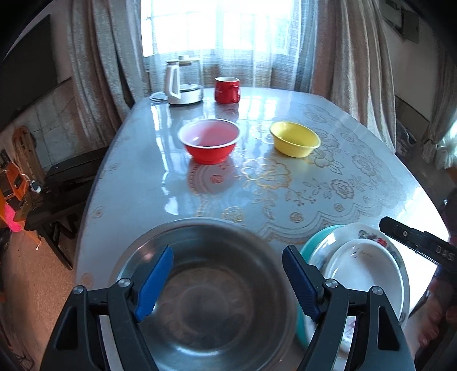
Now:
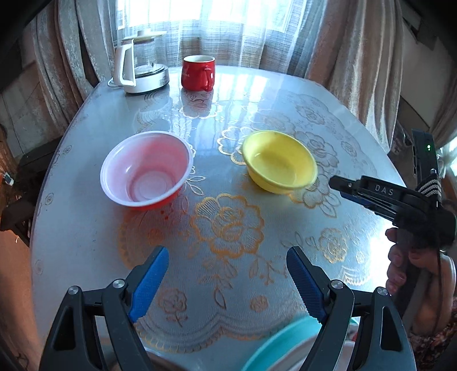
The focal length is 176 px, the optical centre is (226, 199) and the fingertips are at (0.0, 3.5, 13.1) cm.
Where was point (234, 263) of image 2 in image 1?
[275, 192]
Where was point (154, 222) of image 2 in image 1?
[215, 171]
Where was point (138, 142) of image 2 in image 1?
[199, 125]
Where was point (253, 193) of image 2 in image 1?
[280, 157]
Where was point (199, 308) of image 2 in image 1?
[253, 219]
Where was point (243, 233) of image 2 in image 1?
[277, 176]
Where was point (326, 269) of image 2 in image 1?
[341, 202]
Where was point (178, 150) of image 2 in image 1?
[229, 129]
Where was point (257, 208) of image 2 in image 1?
[284, 164]
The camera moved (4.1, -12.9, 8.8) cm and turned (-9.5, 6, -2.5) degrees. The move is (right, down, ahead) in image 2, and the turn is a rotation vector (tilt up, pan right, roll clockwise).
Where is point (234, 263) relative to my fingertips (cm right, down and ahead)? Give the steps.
In image 1: (275, 192)
Lens distortion: small
With the camera's turn undone = (275, 192) rotated by (9.5, -6, 2.5) degrees = (257, 165)
Disparity in y = 165 - 263 = -98 px
Pixels from centre = 165 - 199 = -34 px
Depth = (focal length * move down - pixels from centre * move ahead) / disparity = (176 * (-12.9) - (-34) * 8.8) / (-98) = (-2270.4 - (-299.2)) / (-98) = -1971.2 / (-98) = 20.1 cm
Right of the camera ~ 1.0 cm
Down from the camera ~ 7.8 cm
From the fingertips = (right, down, depth) - fingertips = (1.0, 7.8, 20.1) - (0.0, 3.5, 13.1) = (1.0, 4.3, 7.0) cm
If I closed now, would that point be between the fingertips? no
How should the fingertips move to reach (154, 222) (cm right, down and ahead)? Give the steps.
In image 1: (215, 171)
Lens distortion: small
With the camera's turn undone = (215, 171) rotated by (9.5, -6, 2.5) degrees = (197, 139)
Disparity in y = 139 - 222 = -83 px
Pixels from centre = 139 - 199 = -60 px
Depth = (focal length * move down - pixels from centre * move ahead) / disparity = (176 * (-12.9) - (-60) * 8.8) / (-83) = (-2270.4 - (-528)) / (-83) = -1742.4 / (-83) = 21.0 cm
Right of the camera ~ -9.2 cm
Down from the camera ~ 3.0 cm
From the fingertips = (right, down, depth) - fingertips = (-9.2, 3.0, 21.0) - (0.0, 3.5, 13.1) = (-9.2, -0.5, 7.9) cm
If I closed now, would that point be between the fingertips? no
